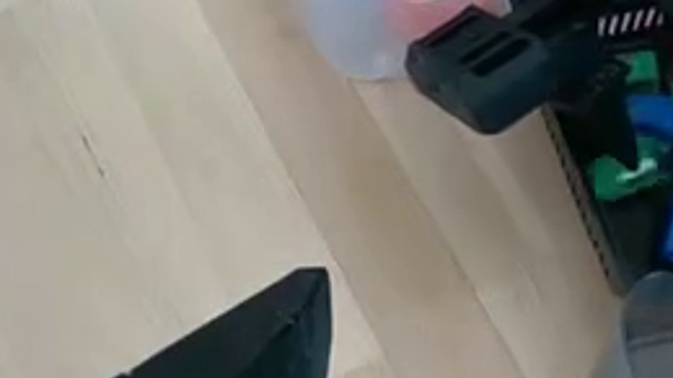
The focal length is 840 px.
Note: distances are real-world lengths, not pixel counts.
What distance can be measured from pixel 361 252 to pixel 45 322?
0.13 meters

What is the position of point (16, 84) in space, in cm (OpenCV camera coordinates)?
(-14.6, -4.9, 41.8)

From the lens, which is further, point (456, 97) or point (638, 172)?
point (638, 172)

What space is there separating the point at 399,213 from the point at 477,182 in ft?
0.13

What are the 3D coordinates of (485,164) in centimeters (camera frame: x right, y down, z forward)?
(7.1, -1.2, 39.4)

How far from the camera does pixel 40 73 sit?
420 millimetres

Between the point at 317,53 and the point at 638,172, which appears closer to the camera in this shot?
the point at 638,172

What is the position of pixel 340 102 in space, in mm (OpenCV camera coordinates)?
(3, -42, 410)

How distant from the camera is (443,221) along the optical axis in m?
0.38

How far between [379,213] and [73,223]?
5.19 inches

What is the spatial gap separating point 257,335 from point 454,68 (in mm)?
216

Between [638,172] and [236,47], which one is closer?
[638,172]

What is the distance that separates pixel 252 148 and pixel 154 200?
4.9cm

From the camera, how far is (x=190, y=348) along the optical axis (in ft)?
0.28

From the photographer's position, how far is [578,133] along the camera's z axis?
1.192 feet

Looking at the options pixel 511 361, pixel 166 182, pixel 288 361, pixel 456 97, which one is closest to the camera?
pixel 288 361

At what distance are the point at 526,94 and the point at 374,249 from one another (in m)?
0.12

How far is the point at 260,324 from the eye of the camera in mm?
89

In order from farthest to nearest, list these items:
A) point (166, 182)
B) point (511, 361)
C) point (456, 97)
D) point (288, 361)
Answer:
1. point (166, 182)
2. point (511, 361)
3. point (456, 97)
4. point (288, 361)

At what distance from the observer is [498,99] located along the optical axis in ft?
0.91

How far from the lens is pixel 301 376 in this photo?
0.09m

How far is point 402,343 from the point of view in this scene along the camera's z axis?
359 mm

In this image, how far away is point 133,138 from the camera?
404mm
